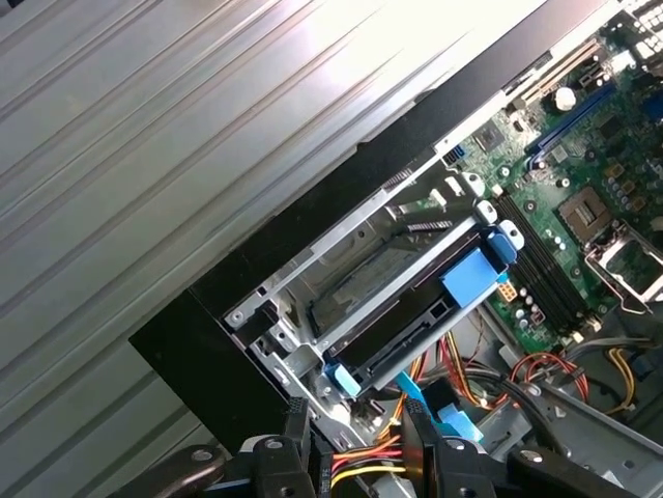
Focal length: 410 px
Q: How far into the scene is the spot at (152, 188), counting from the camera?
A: Depth: 13.5 inches.
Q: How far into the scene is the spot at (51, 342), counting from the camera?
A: Depth: 13.3 inches.
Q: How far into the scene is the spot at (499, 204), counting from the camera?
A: Depth: 13.8 inches.
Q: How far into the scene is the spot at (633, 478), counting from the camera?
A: Depth: 9.5 inches.
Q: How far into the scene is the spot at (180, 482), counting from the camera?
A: Depth: 3.5 inches.
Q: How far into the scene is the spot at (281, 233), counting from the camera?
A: Depth: 7.2 inches.
